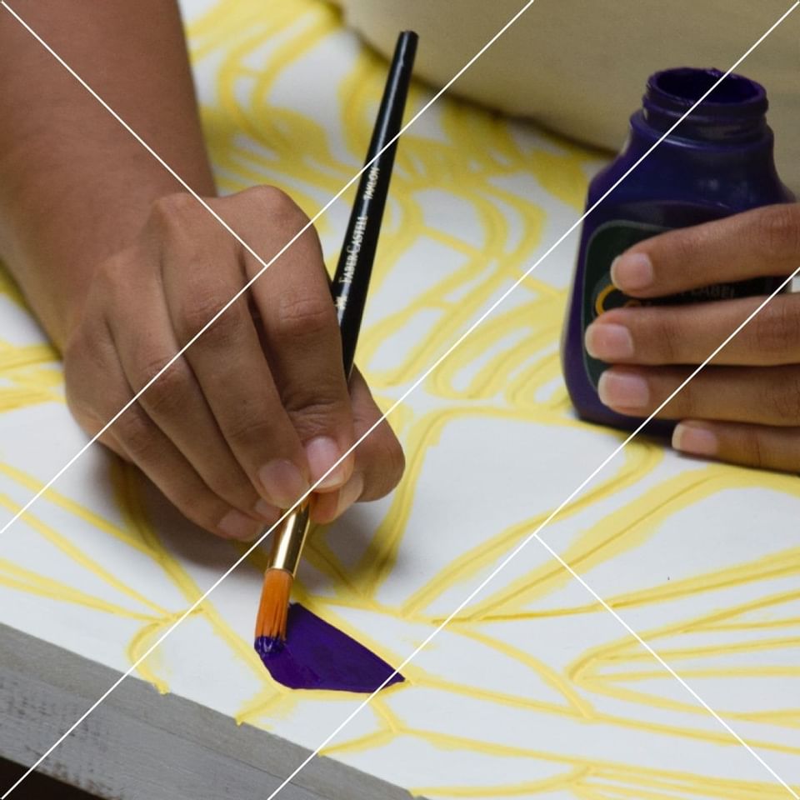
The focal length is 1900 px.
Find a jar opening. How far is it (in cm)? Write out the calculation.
Position in the image: (703, 83)
Opposite edges: (653, 81), (762, 92)
Apparent size = √((762 - 653)² + (92 - 81)²) = 110 px
Physical size ≈ 3.2 cm
Distance = focal length · physical size / apparent size = 1900 · 3.2 / 110 = 55.3 cm
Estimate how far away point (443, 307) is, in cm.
64.7
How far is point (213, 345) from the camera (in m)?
0.52
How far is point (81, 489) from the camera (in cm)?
55.4
